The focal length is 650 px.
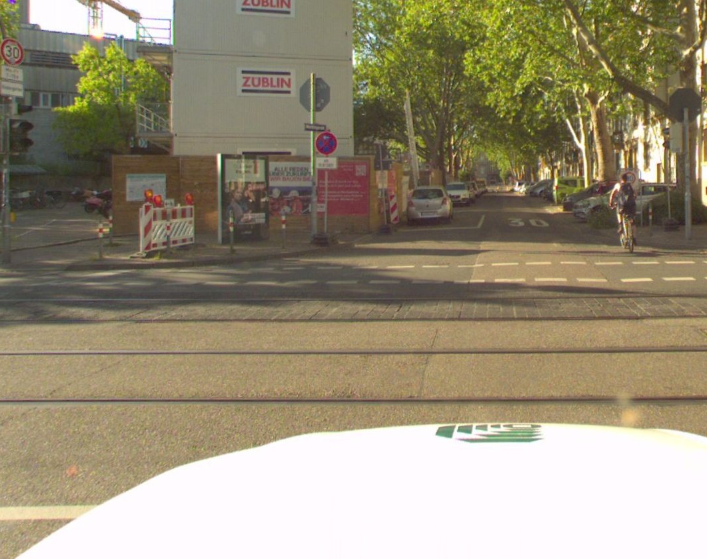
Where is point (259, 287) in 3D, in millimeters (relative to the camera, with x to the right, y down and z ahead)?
(-1404, 84, 11059)

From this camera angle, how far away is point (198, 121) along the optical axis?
22.9 m

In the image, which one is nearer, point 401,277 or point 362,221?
point 401,277

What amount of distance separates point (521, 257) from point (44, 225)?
21455mm

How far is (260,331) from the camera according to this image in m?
7.64

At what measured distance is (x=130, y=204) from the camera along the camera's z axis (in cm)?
2214

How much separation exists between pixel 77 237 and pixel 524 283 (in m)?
16.4

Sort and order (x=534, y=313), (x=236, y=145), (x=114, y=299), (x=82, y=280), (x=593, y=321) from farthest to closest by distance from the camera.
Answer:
(x=236, y=145) > (x=82, y=280) > (x=114, y=299) > (x=534, y=313) > (x=593, y=321)

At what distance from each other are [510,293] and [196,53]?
17.2 meters

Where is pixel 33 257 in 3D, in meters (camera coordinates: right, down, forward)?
(-7.41, -0.66, 17.40)

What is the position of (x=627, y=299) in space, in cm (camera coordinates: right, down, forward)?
(377, 30, 846)

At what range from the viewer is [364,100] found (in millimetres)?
54220

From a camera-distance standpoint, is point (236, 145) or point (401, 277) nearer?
point (401, 277)

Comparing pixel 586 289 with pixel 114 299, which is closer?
pixel 586 289

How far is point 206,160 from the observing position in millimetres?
21824

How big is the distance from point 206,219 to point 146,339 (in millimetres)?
15027

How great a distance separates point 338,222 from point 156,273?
898 centimetres

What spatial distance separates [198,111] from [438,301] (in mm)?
16374

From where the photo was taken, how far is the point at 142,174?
21.9 meters

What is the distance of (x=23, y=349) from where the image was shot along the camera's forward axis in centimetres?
744

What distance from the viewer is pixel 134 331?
26.0ft

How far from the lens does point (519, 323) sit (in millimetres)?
7292

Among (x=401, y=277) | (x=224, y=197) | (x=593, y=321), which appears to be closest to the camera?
(x=593, y=321)
